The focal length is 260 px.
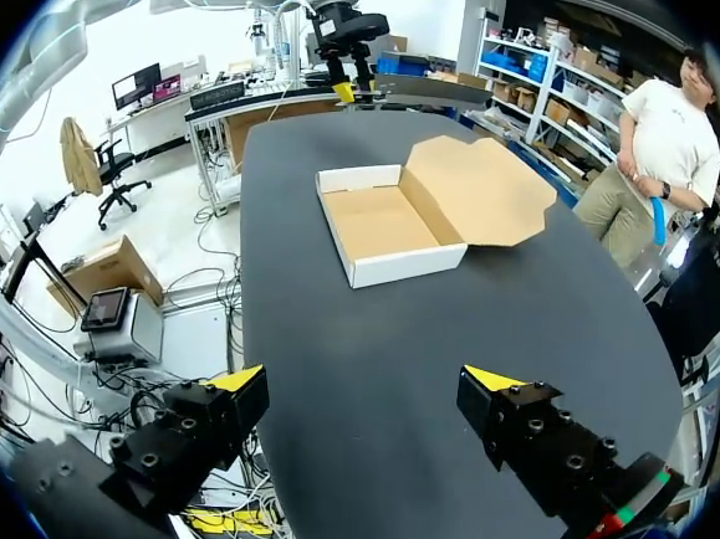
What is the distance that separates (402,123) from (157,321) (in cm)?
120.6

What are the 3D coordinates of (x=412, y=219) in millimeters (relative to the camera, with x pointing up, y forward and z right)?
(75, 378, 77)

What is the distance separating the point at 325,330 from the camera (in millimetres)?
254

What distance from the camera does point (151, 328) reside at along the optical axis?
799 mm

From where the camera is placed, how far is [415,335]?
0.255 meters

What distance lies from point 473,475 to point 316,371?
0.177 meters

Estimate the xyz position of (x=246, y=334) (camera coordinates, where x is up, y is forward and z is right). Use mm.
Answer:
(-66, 245, -116)

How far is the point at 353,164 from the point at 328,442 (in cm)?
46.1

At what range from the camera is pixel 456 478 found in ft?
0.528

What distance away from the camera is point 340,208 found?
0.385 m

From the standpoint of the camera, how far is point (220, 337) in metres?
0.933

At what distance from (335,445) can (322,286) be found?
168mm

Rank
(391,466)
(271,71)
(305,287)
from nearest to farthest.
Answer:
(391,466), (305,287), (271,71)

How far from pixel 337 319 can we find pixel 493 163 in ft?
1.118

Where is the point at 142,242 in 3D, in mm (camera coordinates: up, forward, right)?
(211, 1379, -1547)

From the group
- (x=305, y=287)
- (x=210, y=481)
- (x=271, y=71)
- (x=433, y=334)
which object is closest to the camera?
(x=433, y=334)

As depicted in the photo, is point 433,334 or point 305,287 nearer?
point 433,334

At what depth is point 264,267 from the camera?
0.304m

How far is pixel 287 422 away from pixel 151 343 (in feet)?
3.212

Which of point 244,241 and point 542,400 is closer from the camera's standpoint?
point 542,400

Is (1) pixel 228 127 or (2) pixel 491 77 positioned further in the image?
(2) pixel 491 77

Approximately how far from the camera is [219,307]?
1.057 metres

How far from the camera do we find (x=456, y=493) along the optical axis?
0.151 meters
